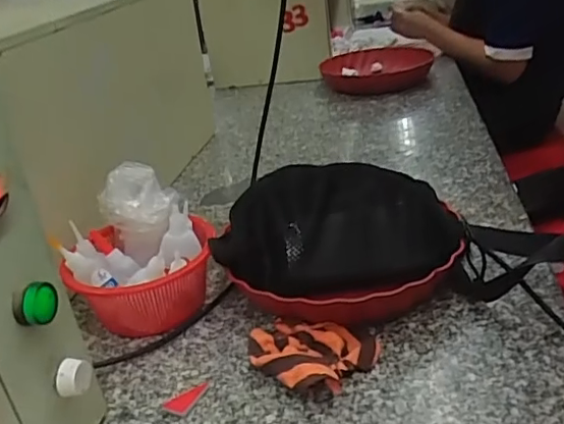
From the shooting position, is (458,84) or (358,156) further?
(458,84)

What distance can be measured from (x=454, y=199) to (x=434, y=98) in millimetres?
459

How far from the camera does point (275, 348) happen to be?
19.86 inches

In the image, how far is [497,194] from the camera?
2.438 feet

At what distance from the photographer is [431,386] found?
46.4 cm

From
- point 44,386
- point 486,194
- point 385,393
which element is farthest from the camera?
point 486,194

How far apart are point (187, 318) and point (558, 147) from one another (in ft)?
4.040

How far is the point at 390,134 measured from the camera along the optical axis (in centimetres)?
99.0

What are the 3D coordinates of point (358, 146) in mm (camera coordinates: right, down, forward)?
(125, -107, 951)

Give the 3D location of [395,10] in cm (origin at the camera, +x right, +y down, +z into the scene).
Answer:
(28.6, -50.7, 147.6)

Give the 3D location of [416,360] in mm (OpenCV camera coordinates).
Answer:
(114, 125, 494)

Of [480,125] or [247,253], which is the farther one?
[480,125]

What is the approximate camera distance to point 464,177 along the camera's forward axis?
0.794 m

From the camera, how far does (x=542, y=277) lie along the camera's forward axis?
1.853 feet

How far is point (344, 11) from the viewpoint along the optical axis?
1.788 m

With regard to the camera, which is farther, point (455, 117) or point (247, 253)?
point (455, 117)

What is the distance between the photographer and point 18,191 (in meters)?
0.378

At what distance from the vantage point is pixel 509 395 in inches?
17.57

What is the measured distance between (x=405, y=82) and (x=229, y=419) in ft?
2.879

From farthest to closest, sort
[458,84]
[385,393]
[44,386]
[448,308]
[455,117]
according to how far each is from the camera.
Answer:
1. [458,84]
2. [455,117]
3. [448,308]
4. [385,393]
5. [44,386]

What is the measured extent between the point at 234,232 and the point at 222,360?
121 millimetres

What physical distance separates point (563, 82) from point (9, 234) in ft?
4.620

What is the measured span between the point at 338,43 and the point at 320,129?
47.9 cm
